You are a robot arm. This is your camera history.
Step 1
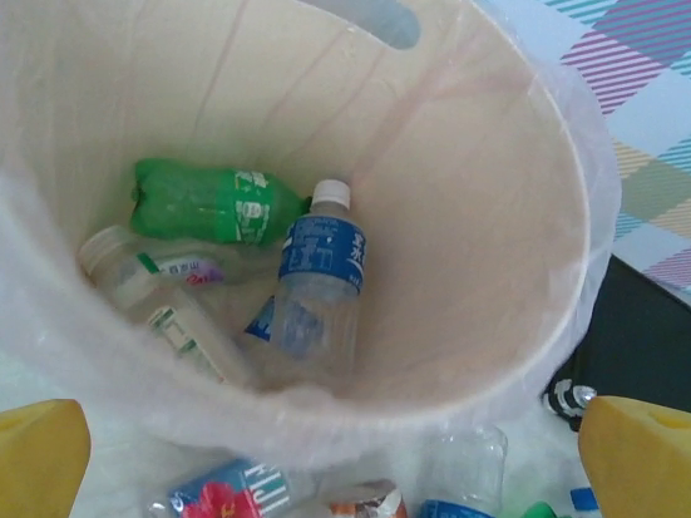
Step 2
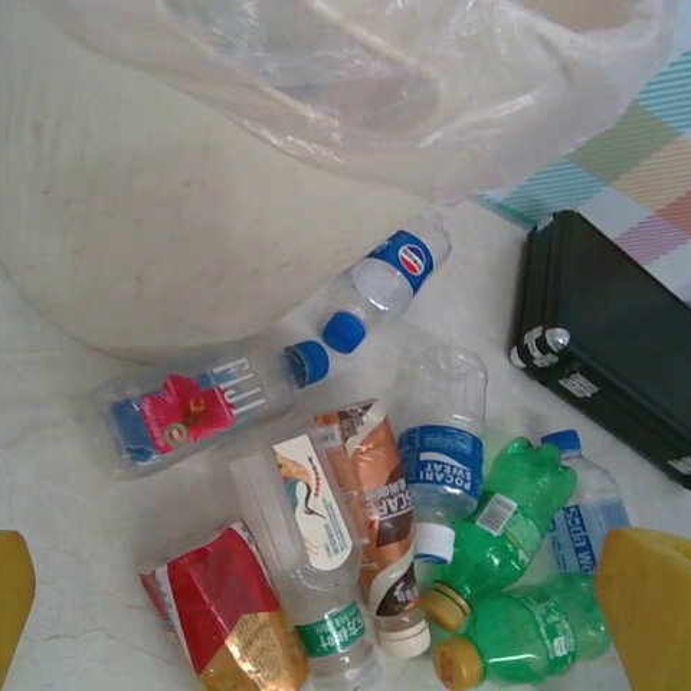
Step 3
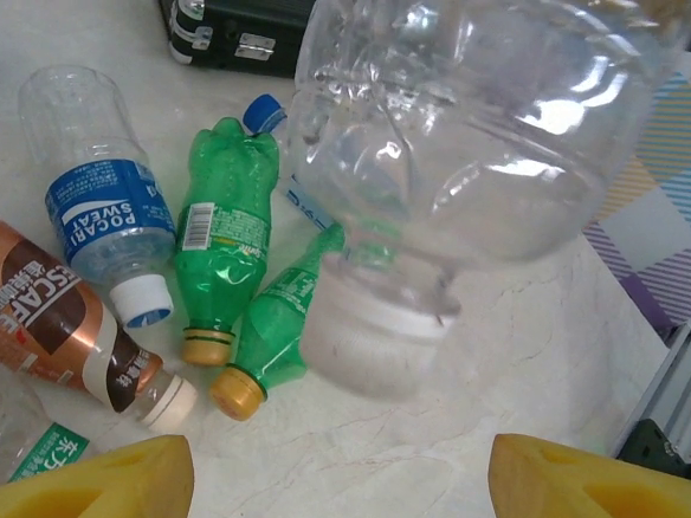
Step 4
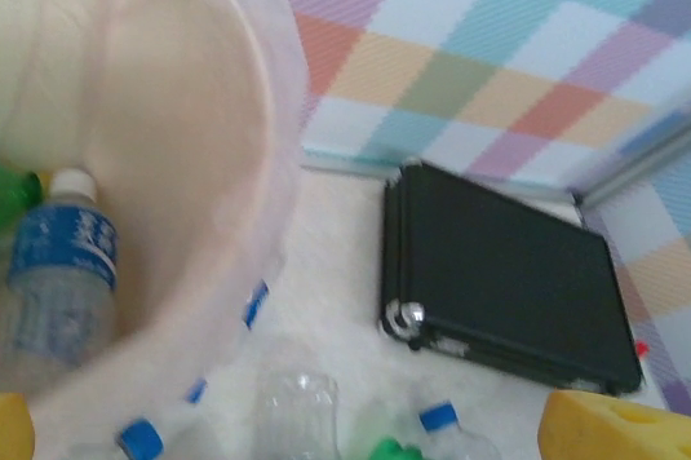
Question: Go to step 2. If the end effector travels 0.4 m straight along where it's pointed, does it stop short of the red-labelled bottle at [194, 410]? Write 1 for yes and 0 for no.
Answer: 0

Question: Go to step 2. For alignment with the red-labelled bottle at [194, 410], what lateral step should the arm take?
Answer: left 0.064 m

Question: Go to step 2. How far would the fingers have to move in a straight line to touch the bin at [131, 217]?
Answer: 0.183 m

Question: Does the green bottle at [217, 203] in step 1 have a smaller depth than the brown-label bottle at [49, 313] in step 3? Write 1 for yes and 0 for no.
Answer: 0

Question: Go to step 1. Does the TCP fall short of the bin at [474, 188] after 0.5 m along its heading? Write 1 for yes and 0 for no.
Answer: 0

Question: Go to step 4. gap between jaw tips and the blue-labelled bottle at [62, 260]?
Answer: 0.246 m

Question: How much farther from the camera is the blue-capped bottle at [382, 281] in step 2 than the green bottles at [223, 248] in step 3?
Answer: 0.167 m

